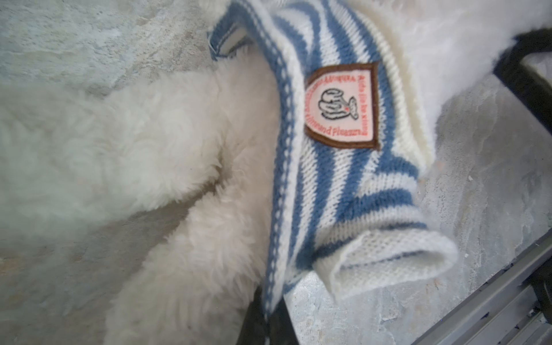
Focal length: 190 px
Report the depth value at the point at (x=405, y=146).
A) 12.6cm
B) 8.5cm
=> B
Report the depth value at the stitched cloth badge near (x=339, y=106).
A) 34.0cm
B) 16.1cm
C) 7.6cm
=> C
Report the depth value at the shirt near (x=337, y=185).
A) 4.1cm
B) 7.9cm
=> B
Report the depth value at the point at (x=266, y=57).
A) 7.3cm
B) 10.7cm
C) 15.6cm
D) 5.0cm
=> A
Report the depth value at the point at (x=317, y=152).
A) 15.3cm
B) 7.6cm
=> B
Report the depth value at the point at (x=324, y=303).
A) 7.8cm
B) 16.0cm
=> B
